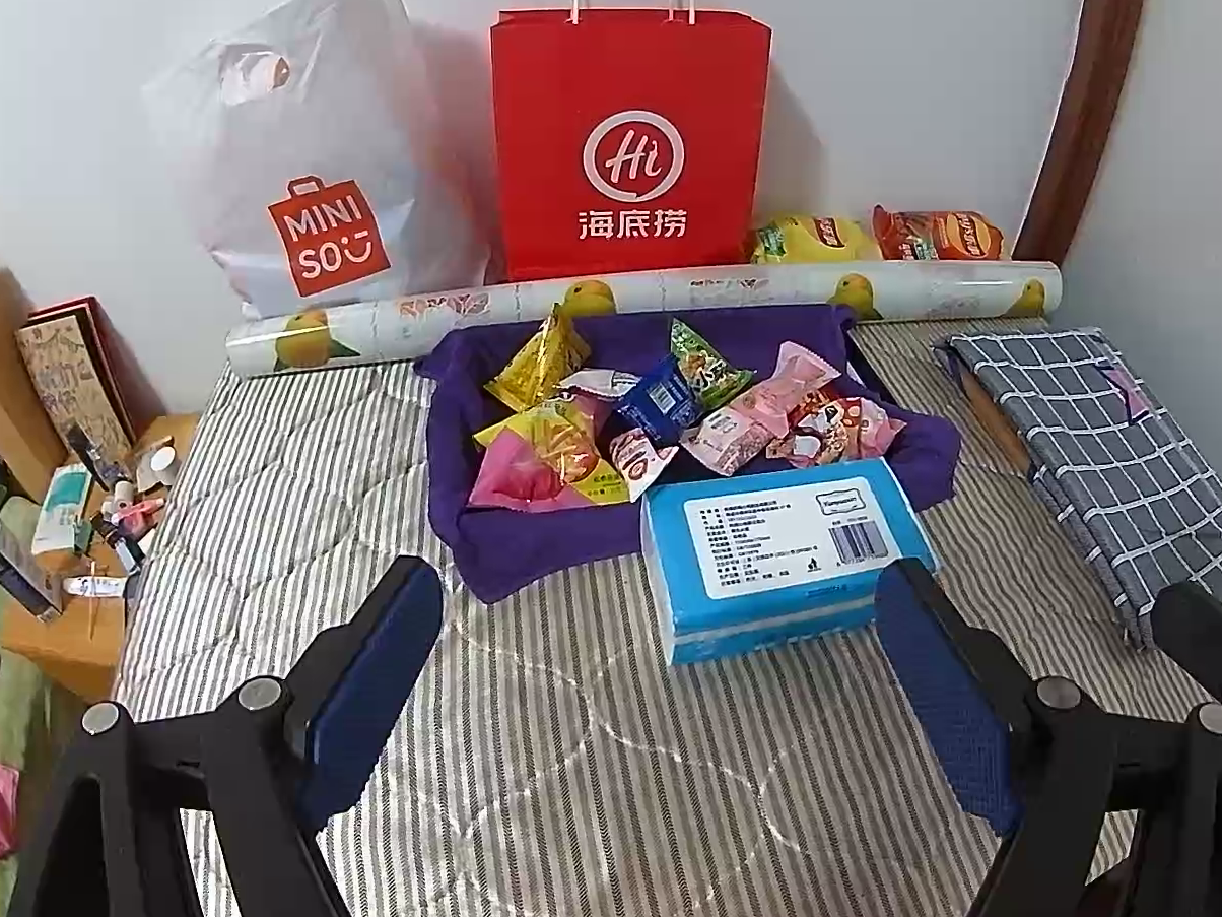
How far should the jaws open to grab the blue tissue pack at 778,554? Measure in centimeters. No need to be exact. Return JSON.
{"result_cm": 10}
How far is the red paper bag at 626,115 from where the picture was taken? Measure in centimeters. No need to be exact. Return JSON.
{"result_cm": 46}
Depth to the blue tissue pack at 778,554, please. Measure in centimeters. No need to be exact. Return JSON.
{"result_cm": 32}
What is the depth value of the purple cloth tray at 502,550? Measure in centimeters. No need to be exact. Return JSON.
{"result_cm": 35}
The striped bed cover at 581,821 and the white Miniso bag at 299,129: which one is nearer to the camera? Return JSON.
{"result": "striped bed cover"}
